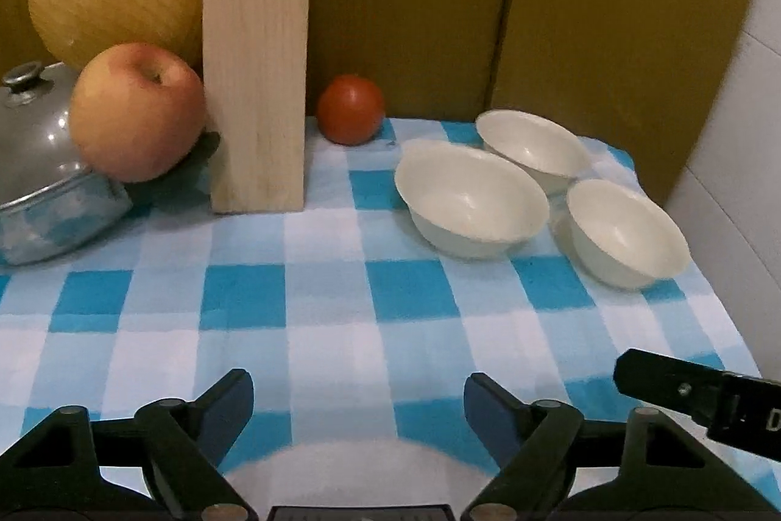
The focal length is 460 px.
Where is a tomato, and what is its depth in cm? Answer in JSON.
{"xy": [351, 109], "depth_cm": 39.4}
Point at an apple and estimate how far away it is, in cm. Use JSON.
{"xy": [138, 109], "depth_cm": 19.9}
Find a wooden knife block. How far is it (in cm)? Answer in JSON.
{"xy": [257, 64], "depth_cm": 27.8}
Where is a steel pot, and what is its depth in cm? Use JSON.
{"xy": [16, 185], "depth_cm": 30.3}
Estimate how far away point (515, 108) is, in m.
0.478
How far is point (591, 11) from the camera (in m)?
0.390
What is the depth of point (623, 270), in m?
0.291
